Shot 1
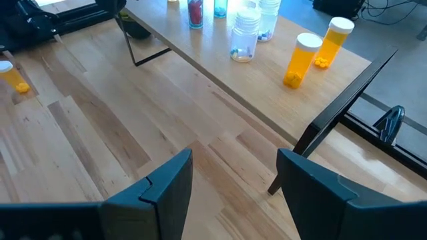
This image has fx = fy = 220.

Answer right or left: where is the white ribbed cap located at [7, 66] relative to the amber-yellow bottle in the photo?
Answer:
left
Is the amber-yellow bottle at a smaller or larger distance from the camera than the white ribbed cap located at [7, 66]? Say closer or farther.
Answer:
closer
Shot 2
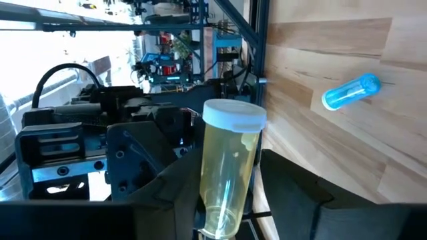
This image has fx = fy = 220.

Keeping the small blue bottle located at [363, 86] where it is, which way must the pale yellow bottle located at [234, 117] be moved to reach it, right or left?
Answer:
right
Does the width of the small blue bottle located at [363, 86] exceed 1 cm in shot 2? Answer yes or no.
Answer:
yes
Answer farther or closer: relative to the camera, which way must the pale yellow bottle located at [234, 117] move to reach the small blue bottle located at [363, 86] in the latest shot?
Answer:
farther
